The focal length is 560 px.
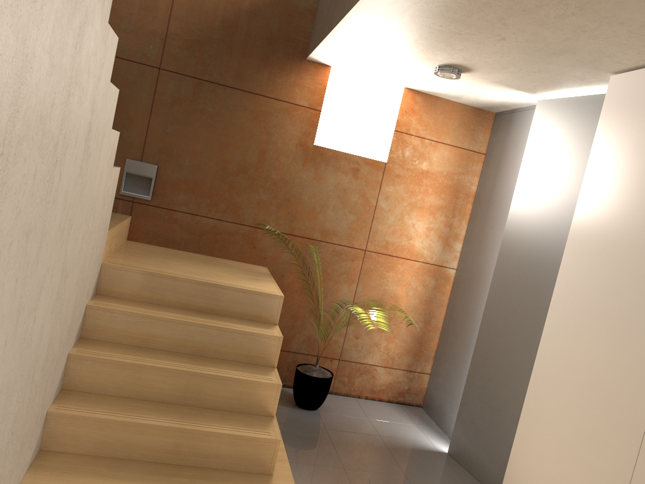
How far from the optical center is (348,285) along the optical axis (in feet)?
14.7

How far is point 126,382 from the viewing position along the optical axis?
8.96ft

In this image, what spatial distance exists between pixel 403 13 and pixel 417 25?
157mm

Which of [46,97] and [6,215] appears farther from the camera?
[46,97]

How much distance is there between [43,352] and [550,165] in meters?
2.99

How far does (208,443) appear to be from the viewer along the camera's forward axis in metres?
2.60

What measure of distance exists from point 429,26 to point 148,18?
2.12 metres

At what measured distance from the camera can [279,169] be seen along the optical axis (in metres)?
4.25

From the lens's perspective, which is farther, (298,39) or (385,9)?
(298,39)

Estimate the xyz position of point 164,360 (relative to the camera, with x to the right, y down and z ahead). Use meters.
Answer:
(-0.81, 0.60, 2.86)

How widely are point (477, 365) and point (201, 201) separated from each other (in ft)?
7.51

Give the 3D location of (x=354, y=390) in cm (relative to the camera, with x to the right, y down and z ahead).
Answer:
(27, 122, 460)

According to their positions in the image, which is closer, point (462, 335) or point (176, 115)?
point (176, 115)

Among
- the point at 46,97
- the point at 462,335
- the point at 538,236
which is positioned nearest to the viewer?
the point at 46,97

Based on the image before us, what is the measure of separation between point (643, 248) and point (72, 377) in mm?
2709

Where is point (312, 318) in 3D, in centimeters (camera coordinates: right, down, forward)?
(-8, 61, 445)

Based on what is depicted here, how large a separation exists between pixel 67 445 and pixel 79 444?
5 cm

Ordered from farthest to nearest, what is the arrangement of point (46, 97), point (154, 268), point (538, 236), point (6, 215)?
point (538, 236) → point (154, 268) → point (46, 97) → point (6, 215)

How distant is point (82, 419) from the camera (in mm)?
2465

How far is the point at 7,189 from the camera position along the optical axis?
1360 millimetres

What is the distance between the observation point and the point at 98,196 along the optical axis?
2591 mm

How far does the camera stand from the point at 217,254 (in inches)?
167

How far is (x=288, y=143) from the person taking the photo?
13.9ft
